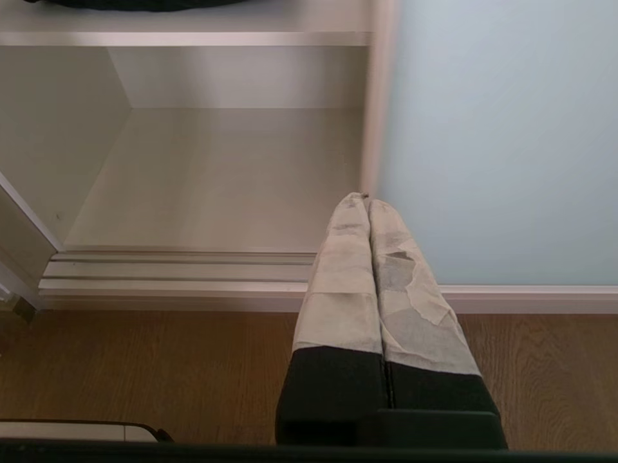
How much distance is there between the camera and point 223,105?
1.147 m

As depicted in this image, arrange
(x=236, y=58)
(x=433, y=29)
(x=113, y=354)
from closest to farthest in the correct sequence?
(x=433, y=29), (x=113, y=354), (x=236, y=58)

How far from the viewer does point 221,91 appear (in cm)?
111.6

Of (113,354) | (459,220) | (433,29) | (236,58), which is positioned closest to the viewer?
(433,29)

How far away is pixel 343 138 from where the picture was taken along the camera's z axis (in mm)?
1045

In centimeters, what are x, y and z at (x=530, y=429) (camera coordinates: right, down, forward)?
(38.5, 34.4, 68.9)

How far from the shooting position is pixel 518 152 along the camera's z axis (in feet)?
1.675

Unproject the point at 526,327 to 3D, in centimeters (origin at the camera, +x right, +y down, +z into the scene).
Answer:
(44.0, 19.4, 80.5)

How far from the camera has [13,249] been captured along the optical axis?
30.09 inches

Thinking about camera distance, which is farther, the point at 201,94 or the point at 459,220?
the point at 201,94

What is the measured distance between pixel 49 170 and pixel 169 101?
416 mm

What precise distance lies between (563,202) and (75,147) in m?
0.936

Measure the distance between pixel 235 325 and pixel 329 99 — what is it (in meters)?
0.653

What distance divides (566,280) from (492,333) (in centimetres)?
17.1

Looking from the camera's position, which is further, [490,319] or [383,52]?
[490,319]

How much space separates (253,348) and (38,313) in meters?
0.449

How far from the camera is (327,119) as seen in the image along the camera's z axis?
3.597ft

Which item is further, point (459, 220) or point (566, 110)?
point (459, 220)

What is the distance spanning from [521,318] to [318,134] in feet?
2.097

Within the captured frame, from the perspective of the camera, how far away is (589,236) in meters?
0.645

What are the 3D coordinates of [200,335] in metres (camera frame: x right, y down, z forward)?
(-0.211, 0.205, 0.817)

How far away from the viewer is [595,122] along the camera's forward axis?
46.7cm

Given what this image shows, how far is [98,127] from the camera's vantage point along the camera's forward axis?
97.3 centimetres
